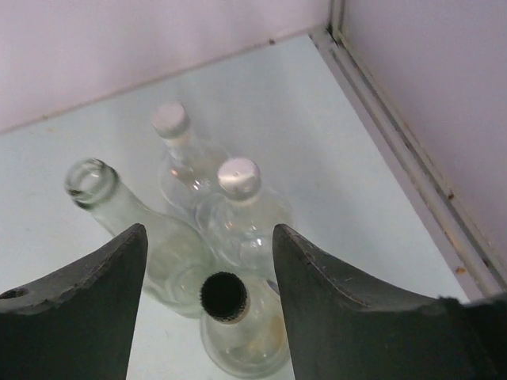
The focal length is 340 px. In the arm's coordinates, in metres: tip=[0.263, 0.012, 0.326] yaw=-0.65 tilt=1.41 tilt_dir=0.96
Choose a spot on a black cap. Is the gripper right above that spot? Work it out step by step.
Black cap: at (224, 296)
Where the gripper would land: (235, 275)
Gap right in the picture ~ -0.006 m
Gap up in the picture ~ -0.012 m
Picture right, in the arm's axes = (cos(yaw), sin(yaw)) = (cos(-0.65), sin(-0.65)) = (0.796, -0.605)
Picture up, in the arm's axes = (-sin(yaw), cos(yaw)) = (0.605, 0.796)
Move = gap right * picture right + gap up * picture up = -0.006 * (0.796, -0.605) + (-0.012) * (0.605, 0.796) = (-0.012, -0.006) m
New position = tip + move = (0.263, 0.012) + (-0.012, -0.006) = (0.251, 0.006) m
Length of the move = sqrt((-0.012)**2 + (-0.006)**2) = 0.013 m
Lined up (within 0.02 m)? 0.013 < 0.02, so yes
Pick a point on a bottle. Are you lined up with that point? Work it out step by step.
Bottle: at (242, 328)
Where the gripper would land: (235, 275)
Gap right in the picture ~ -0.001 m
Gap up in the picture ~ -0.026 m
Picture right, in the arm's axes = (cos(yaw), sin(yaw)) = (cos(-0.65), sin(-0.65)) = (0.796, -0.605)
Picture up, in the arm's axes = (-sin(yaw), cos(yaw)) = (0.605, 0.796)
Move = gap right * picture right + gap up * picture up = -0.001 * (0.796, -0.605) + (-0.026) * (0.605, 0.796) = (-0.017, -0.020) m
New position = tip + move = (0.263, 0.012) + (-0.017, -0.020) = (0.246, -0.008) m
Length of the move = sqrt((-0.017)**2 + (-0.020)**2) = 0.026 m
Lined up (within 0.02 m)? 0.026 >= 0.02, so no
